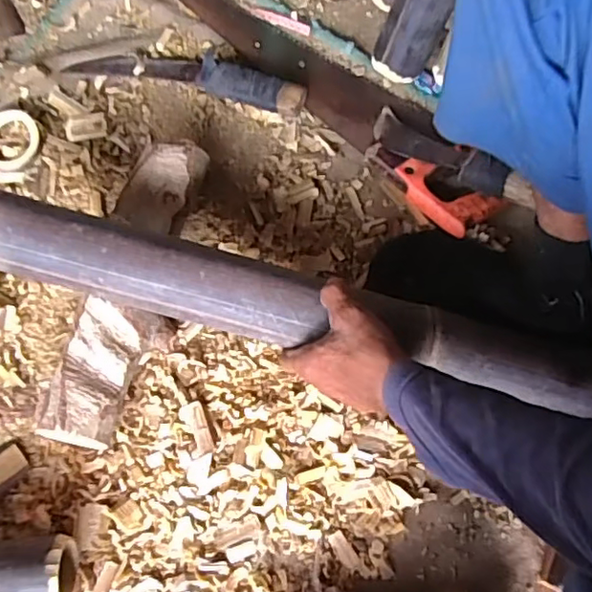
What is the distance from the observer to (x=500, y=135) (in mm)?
446

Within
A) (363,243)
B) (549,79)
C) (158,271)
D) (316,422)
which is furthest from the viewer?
(363,243)

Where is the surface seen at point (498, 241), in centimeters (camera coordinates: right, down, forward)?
(22.3, -5.9, 65.8)

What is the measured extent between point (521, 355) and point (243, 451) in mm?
281

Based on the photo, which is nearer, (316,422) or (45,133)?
(316,422)

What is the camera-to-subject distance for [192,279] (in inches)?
20.79

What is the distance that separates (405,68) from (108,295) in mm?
437

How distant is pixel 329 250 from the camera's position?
0.655 meters

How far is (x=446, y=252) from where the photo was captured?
647 millimetres

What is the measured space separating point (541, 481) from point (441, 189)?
1.308ft

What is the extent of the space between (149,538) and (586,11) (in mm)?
534

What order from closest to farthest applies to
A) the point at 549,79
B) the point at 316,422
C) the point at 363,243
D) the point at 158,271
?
the point at 549,79
the point at 158,271
the point at 316,422
the point at 363,243

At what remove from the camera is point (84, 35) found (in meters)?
0.739

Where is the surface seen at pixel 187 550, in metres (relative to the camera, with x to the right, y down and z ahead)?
(-0.102, 0.239, 0.551)

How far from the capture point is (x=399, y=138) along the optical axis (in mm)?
676

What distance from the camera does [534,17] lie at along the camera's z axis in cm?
32.9

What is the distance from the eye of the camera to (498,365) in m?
0.543

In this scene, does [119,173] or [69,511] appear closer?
[69,511]

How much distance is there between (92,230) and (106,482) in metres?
0.245

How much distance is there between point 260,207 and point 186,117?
5.94 inches

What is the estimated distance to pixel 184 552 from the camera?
55.1 centimetres

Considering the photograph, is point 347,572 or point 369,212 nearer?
point 347,572

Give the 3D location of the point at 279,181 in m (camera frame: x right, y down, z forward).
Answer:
(-0.019, -0.131, 0.679)
